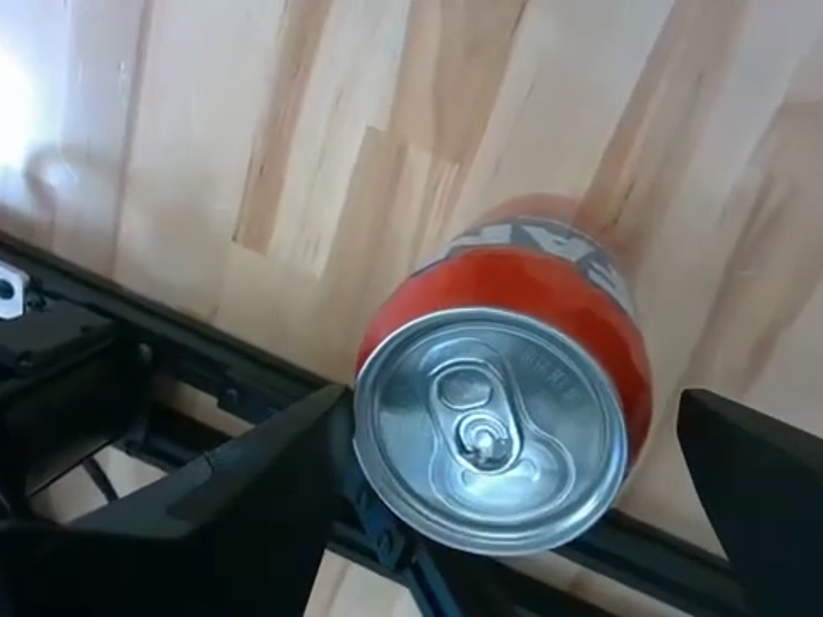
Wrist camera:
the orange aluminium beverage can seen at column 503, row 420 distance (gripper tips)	4 mm
